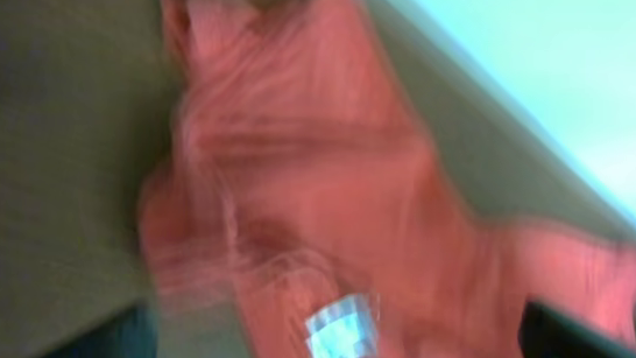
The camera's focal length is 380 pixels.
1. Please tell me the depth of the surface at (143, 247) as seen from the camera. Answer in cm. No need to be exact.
18 centimetres
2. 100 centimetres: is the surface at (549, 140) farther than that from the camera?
Nope
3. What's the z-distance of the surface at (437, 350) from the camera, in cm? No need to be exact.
28 centimetres
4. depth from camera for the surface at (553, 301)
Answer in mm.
389 millimetres
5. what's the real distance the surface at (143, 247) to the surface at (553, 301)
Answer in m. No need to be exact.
0.41 metres
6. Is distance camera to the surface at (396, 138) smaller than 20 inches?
Yep
